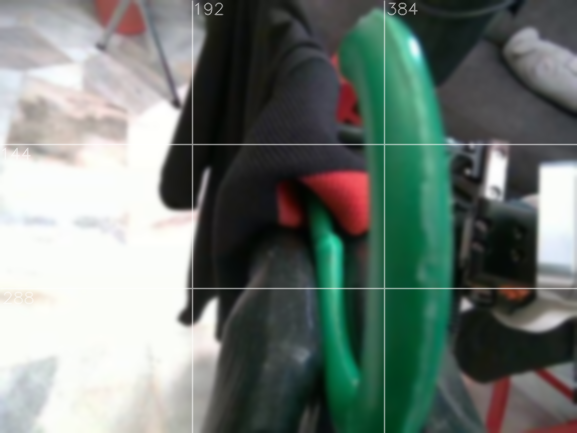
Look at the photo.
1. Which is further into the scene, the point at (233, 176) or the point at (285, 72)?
point at (285, 72)
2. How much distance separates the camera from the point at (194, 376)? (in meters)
0.789
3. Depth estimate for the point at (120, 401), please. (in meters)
0.709
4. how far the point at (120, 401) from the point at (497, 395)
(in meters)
0.830
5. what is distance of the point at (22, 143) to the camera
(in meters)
0.963
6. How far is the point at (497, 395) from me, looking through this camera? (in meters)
0.840
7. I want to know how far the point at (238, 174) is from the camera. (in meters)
0.077
